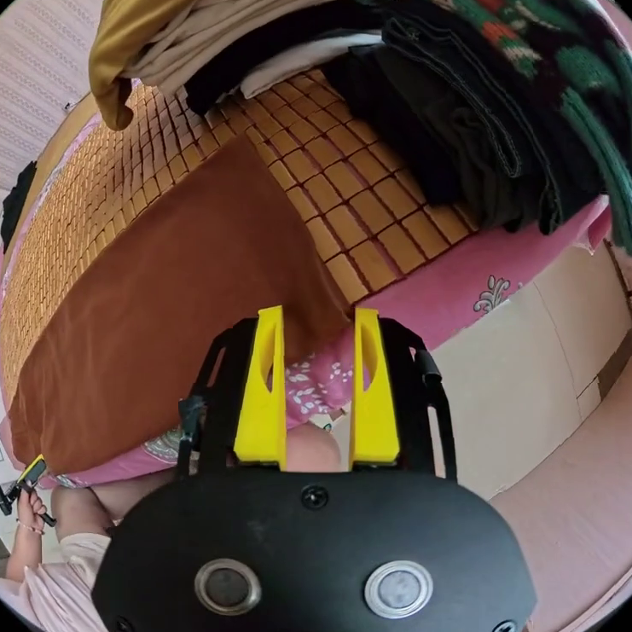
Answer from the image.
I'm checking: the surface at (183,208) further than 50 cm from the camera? no
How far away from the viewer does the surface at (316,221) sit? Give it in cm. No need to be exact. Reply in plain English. From the viewpoint of this photo, the surface at (316,221) is 22 cm away.
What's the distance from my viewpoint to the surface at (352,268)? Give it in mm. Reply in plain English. The z-distance from the camera to the surface at (352,268) is 206 mm.
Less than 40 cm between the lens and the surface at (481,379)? no
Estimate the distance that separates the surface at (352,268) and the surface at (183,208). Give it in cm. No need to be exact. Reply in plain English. The distance of the surface at (352,268) from the surface at (183,208) is about 21 cm.
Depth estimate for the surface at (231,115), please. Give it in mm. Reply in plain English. Relative to the camera, the surface at (231,115) sits at a depth of 262 mm.
